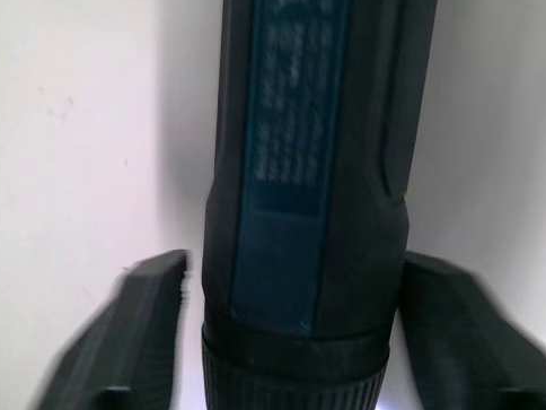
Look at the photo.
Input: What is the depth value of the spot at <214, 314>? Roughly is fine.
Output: About 8 centimeters
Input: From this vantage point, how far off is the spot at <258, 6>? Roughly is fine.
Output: About 7 centimeters
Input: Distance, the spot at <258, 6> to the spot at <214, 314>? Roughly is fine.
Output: About 5 centimeters
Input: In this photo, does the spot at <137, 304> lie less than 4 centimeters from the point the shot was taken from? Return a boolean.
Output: False
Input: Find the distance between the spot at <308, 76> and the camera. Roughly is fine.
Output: About 7 centimeters
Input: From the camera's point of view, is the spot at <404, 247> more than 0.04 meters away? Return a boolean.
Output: True
